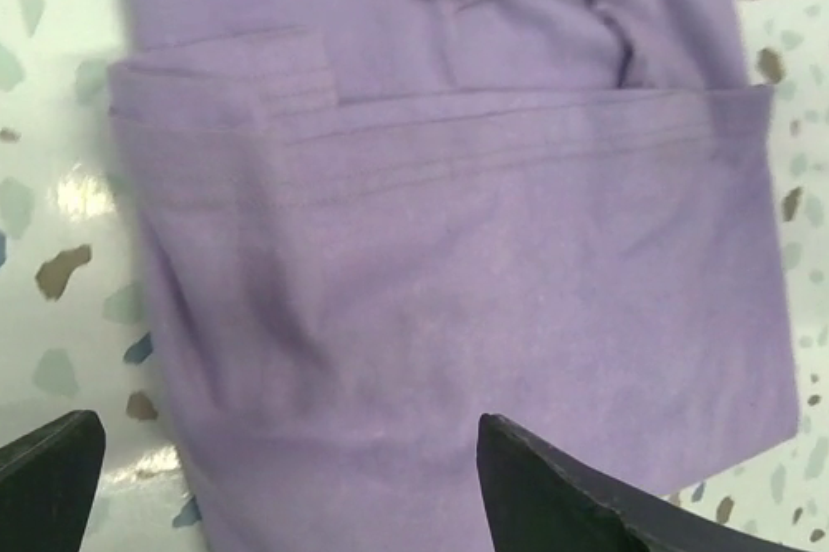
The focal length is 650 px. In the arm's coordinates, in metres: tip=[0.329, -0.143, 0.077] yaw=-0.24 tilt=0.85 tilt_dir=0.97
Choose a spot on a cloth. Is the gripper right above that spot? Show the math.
Cloth: at (447, 166)
Going straight down, the gripper lands at: (222, 386)
Error right in the image ~ 0.089 m
Error up in the image ~ 0.077 m
Image right, in the arm's axes = (cos(yaw), sin(yaw)) = (cos(-0.24), sin(-0.24)) = (0.971, -0.238)
Image up, in the arm's axes = (-sin(yaw), cos(yaw)) = (0.238, 0.971)
Move = error right * image right + error up * image up = 0.089 * (0.971, -0.238) + 0.077 * (0.238, 0.971) = (0.105, 0.054) m
Target = tip + move = (0.329, -0.143) + (0.105, 0.054) = (0.434, -0.089) m
Length of the move = sqrt(0.105**2 + 0.054**2) = 0.118 m
Lined up (within 0.02 m)? 0.118 >= 0.02, so no
